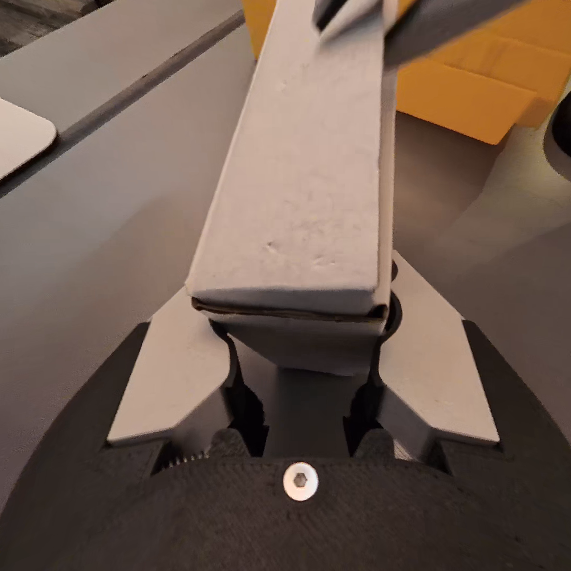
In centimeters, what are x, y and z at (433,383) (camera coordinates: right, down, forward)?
(3.6, 2.4, 6.8)

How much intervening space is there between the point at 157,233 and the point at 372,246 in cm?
19.2

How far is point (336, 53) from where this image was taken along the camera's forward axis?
0.090m

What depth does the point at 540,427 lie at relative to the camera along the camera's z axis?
0.190 feet

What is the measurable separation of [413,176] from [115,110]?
28.2 cm

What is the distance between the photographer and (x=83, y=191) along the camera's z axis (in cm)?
24.2

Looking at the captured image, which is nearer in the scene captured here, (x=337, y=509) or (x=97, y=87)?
(x=337, y=509)

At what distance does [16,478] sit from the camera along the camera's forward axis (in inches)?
6.22

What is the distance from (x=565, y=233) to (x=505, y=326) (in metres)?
0.098

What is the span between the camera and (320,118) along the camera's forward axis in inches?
3.29

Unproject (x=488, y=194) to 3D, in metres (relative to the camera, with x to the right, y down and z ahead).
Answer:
(0.164, -0.074, 0.219)

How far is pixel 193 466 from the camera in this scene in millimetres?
55

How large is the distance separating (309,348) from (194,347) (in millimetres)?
40

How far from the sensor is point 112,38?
35.0 cm

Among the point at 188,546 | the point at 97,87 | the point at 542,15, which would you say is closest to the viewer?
the point at 188,546

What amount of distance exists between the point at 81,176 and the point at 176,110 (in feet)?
0.346

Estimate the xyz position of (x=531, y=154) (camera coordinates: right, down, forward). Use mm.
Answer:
(217, -116, 235)

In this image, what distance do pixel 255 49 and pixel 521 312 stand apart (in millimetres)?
346

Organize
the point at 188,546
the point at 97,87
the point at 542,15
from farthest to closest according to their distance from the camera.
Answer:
the point at 97,87 > the point at 542,15 > the point at 188,546

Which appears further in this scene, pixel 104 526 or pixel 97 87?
pixel 97 87

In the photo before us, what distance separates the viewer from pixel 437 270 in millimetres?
193

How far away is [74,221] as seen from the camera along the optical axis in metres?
0.229
